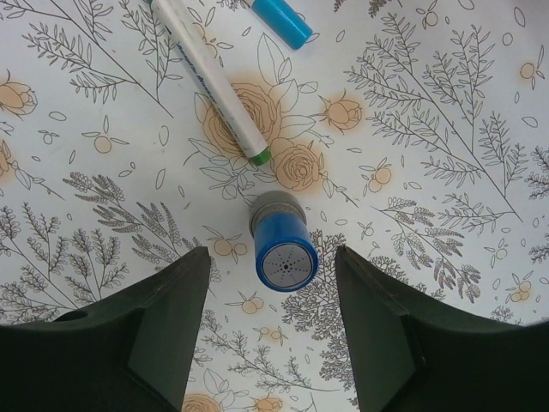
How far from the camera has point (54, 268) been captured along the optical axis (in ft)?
0.672

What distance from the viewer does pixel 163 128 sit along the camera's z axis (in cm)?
18.2

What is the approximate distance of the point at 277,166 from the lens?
0.195 meters

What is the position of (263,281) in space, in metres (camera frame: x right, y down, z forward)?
(-0.005, 0.031, 0.147)

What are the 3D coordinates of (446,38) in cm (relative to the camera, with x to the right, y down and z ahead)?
(9.2, -9.2, 17.8)

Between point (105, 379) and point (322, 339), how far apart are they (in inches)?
7.92

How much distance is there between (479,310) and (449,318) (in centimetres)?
21.1

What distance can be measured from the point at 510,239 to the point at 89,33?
0.279 meters

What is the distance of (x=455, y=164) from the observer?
0.666ft

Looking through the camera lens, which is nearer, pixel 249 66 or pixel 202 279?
pixel 202 279

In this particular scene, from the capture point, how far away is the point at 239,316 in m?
0.228

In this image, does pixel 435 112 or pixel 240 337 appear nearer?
pixel 435 112

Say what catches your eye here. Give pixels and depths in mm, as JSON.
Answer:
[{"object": "blue-capped marker", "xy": [281, 19], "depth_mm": 161}, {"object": "small blue cylinder", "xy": [283, 245], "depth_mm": 142}, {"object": "green-tipped marker", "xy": [214, 81], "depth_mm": 167}, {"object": "flowered table", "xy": [446, 129], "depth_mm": 195}]

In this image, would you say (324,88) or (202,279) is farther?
(324,88)

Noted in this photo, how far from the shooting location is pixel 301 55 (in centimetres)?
17.5

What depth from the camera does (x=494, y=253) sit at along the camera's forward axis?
228 millimetres

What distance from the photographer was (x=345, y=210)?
20.7 centimetres

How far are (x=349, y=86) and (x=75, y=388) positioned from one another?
0.176 m
